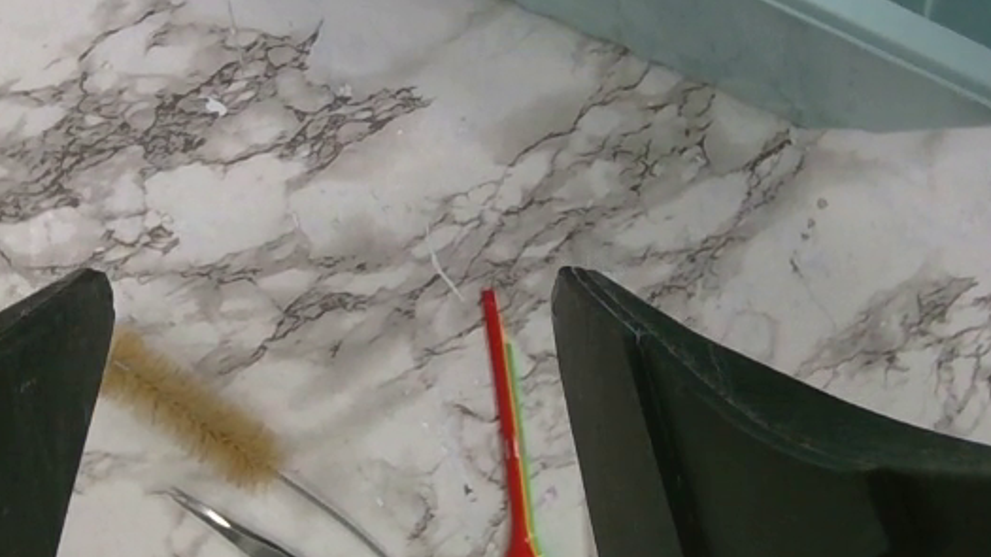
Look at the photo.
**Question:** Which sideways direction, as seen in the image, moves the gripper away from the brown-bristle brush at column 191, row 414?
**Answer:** right

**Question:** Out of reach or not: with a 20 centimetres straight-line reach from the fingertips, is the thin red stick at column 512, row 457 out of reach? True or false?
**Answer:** True.

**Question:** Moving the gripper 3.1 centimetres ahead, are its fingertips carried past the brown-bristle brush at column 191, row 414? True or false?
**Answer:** False.

